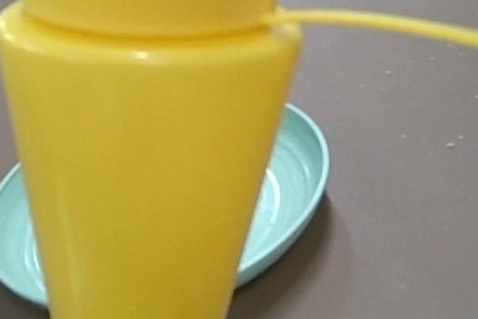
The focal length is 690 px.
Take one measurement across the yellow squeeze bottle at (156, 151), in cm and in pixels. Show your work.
Real size: about 3.1 cm
Opposite edges: (11, 114), (261, 178)
Size in the image = sqrt((261 - 11)^2 + (178 - 114)^2) = 258 px
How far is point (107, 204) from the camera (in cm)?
7.9
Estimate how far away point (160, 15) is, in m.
0.07
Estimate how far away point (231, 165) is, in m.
0.08
